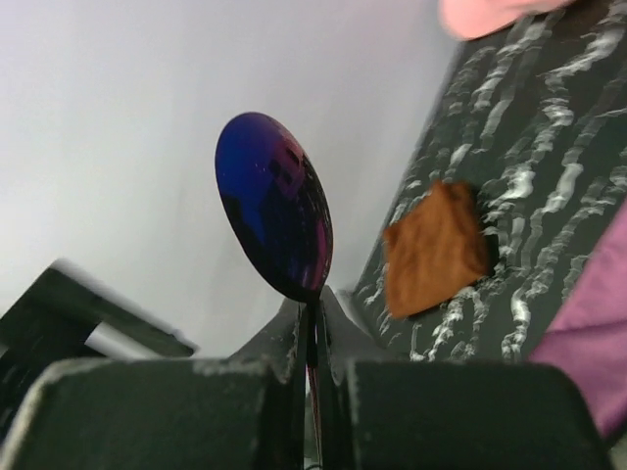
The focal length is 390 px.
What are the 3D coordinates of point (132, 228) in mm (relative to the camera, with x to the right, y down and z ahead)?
(-315, -18, 651)

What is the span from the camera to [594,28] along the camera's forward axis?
1.259ft

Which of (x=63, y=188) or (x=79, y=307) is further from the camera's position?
(x=63, y=188)

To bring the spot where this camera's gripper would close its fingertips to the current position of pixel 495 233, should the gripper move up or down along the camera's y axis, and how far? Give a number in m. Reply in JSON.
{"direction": "up", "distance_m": 0.026}

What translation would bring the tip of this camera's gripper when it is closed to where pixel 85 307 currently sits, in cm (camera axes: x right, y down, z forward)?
(-14.8, 2.5, 9.7)

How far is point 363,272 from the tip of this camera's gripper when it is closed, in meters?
0.574

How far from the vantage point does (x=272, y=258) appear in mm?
100

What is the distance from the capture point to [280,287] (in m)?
0.104

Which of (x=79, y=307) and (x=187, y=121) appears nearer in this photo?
(x=79, y=307)

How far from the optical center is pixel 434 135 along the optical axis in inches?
23.59

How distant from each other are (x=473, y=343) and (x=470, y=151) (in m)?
0.251

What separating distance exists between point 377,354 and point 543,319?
0.361 meters

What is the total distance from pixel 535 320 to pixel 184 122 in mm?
546

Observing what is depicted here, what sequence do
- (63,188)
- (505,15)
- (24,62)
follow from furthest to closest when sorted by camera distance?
1. (63,188)
2. (24,62)
3. (505,15)

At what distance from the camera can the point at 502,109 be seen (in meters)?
0.477

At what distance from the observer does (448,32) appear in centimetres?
61.7

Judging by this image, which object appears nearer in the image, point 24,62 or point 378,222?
point 24,62

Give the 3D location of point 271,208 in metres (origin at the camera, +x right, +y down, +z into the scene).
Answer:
(-0.012, -0.008, 0.101)

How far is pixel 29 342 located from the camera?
0.242 meters

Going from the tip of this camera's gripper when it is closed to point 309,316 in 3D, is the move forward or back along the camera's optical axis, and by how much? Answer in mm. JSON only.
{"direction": "back", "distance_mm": 43}

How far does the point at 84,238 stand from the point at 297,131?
400 millimetres

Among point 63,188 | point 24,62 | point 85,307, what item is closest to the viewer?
point 85,307

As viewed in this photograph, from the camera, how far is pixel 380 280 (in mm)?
652

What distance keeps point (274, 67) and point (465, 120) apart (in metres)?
0.299

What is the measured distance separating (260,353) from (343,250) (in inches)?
27.23

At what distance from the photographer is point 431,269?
1.646 ft

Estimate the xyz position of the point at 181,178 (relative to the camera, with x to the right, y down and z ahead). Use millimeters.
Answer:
(-225, -100, 635)
